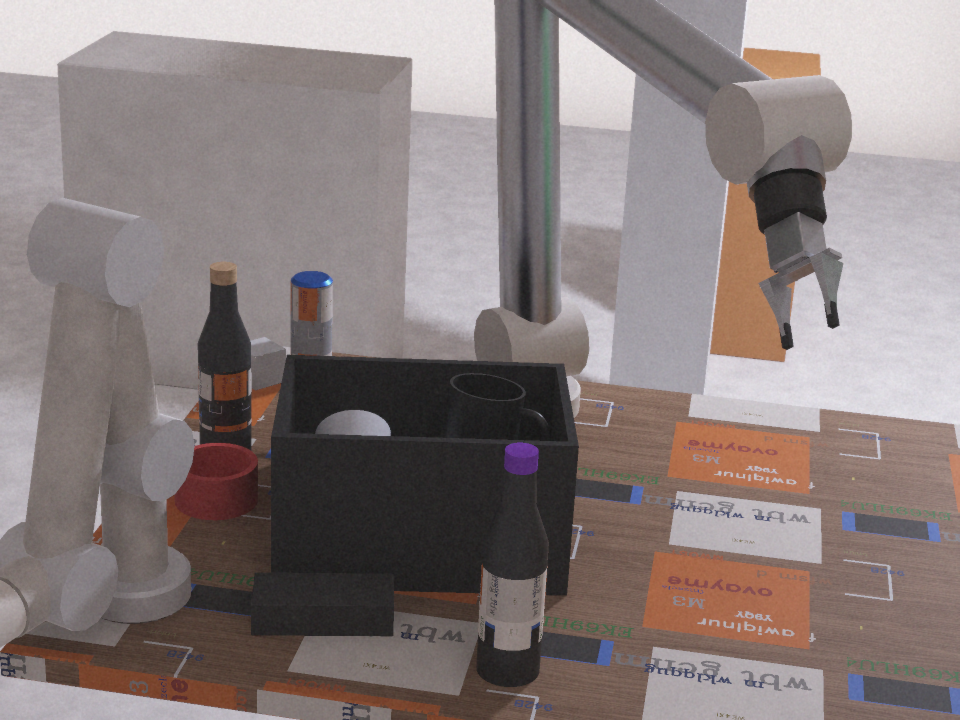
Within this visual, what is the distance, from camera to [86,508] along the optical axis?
5.104 ft

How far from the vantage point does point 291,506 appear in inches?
66.48

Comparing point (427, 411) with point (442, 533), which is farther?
point (427, 411)

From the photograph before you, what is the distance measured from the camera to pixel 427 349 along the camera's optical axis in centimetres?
432.0

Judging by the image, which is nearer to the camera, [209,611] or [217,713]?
[209,611]

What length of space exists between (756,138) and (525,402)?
39.6 centimetres

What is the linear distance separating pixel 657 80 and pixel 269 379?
66.7cm

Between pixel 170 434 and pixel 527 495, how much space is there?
0.347m

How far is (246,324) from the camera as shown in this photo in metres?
3.942

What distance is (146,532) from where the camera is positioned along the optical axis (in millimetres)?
1638

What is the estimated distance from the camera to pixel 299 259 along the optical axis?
385.5cm

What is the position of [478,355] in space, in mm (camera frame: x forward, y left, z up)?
(2122, 2, 6)

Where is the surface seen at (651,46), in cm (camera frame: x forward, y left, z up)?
(178.8, -18.0, 32.8)

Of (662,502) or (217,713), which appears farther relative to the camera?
(217,713)

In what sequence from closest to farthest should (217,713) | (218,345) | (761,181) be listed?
1. (761,181)
2. (218,345)
3. (217,713)

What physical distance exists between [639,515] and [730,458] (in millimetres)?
195

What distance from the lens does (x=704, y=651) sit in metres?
1.656

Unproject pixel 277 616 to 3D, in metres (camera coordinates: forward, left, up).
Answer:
(1.636, 0.194, -0.246)

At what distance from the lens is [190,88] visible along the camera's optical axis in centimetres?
374.1

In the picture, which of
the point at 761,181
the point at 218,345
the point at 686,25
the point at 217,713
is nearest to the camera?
the point at 761,181

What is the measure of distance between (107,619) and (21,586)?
0.485 ft

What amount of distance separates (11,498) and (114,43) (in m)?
1.117

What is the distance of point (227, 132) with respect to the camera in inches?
148.26
